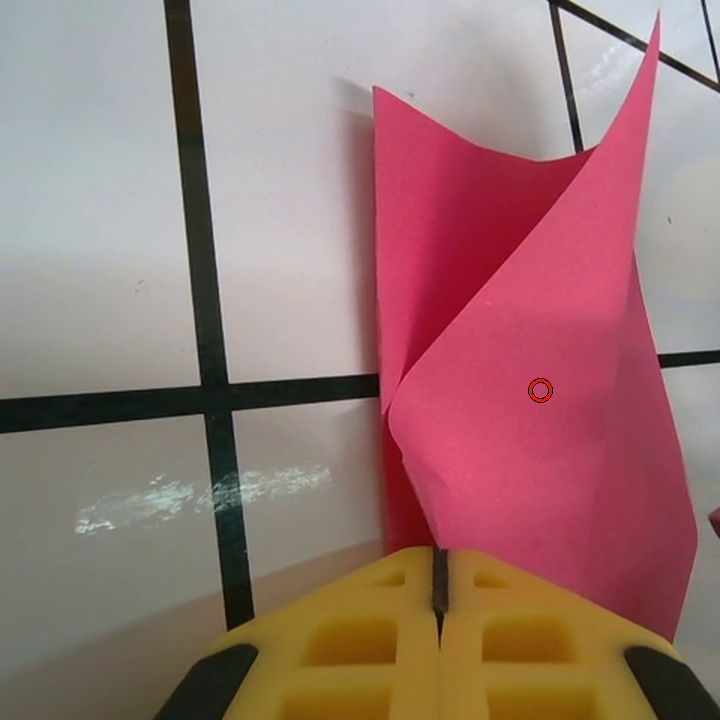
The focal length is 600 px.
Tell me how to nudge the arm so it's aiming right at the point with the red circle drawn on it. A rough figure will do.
Shift 0.02m to the right and 0.02m up.

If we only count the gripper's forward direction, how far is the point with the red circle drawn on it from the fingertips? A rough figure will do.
The point with the red circle drawn on it: 0.03m.

